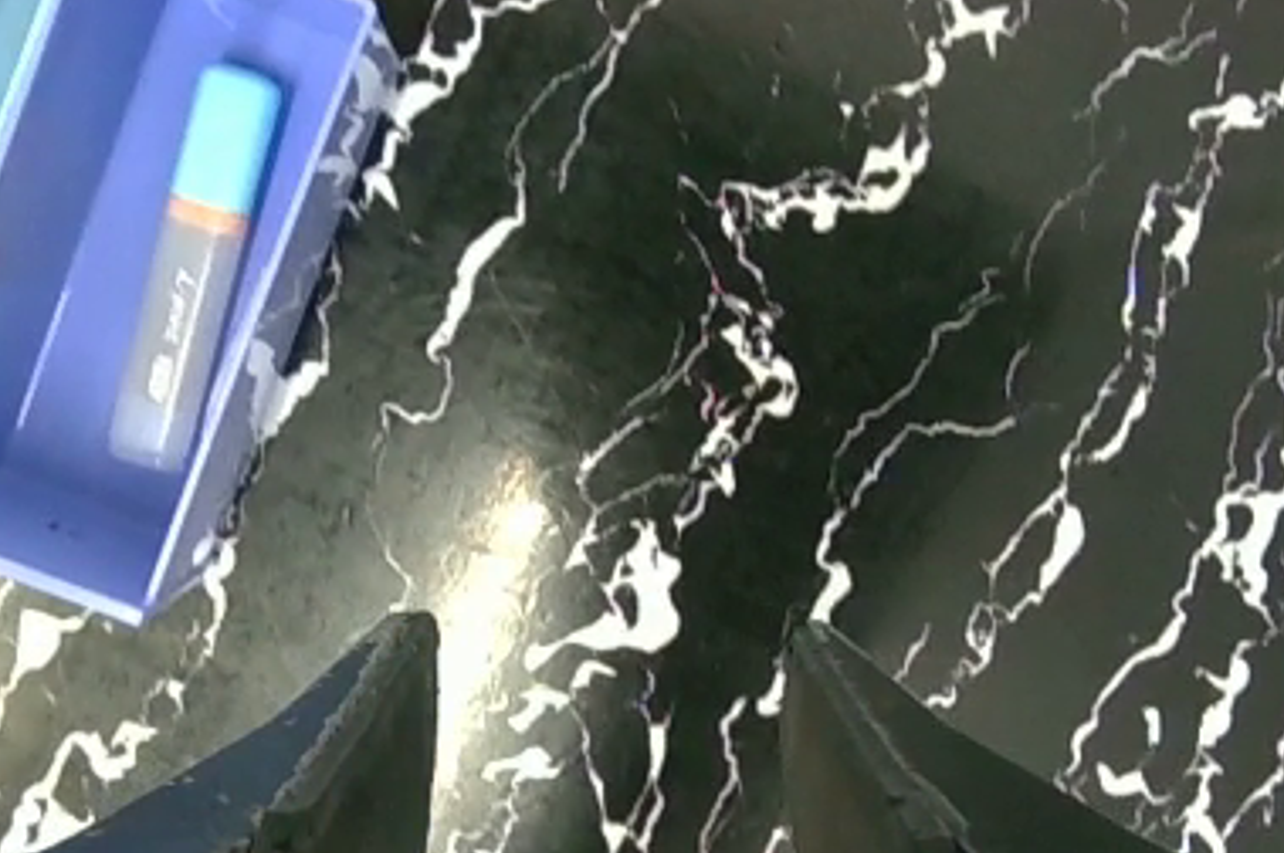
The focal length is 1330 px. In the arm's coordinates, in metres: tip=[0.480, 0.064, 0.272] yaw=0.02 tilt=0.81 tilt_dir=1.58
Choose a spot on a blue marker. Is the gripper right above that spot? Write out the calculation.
Blue marker: at (184, 255)
Spot straight below the gripper: (601, 488)
Offset right in the image ≈ -0.119 m
Offset up in the image ≈ 0.069 m
Image right, in the arm's axes = (cos(yaw), sin(yaw)) = (cos(0.02), sin(0.02)) = (1.000, 0.020)
Image up, in the arm's axes = (-sin(yaw), cos(yaw)) = (-0.020, 1.000)
Move = offset right * image right + offset up * image up = -0.119 * (1.000, 0.020) + 0.069 * (-0.020, 1.000) = (-0.120, 0.067) m
Goal = tip + move = (0.480, 0.064) + (-0.120, 0.067) = (0.360, 0.131) m
Distance to move = sqrt((-0.120)^2 + 0.067^2) = 0.137 m
Lined up (within 0.02 m)? 0.137 >= 0.02, so no
